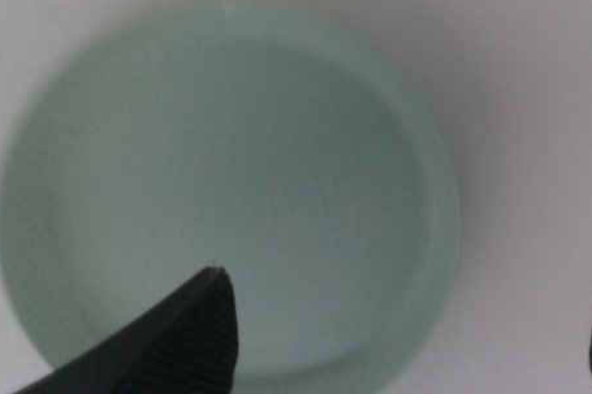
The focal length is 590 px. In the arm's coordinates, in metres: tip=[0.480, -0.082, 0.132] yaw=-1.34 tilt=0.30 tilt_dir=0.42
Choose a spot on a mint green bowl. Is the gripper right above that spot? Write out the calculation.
Mint green bowl: at (225, 186)
Where the gripper would land: (415, 213)
Offset right in the picture ≈ -0.082 m
Offset up in the picture ≈ 0.010 m
Picture right, in the arm's axes = (cos(yaw), sin(yaw)) = (cos(-1.34), sin(-1.34)) = (0.229, -0.973)
Picture up, in the arm's axes = (-sin(yaw), cos(yaw)) = (0.973, 0.229)
Move = offset right × picture right + offset up × picture up = -0.082 × (0.229, -0.973) + 0.010 × (0.973, 0.229) = (-0.009, 0.082) m
Target = tip + move = (0.480, -0.082) + (-0.009, 0.082) = (0.471, 0.000) m
Distance to move = √((-0.009)² + 0.082²) = 0.082 m
Lined up (within 0.02 m)? 0.082 ≥ 0.02, so no
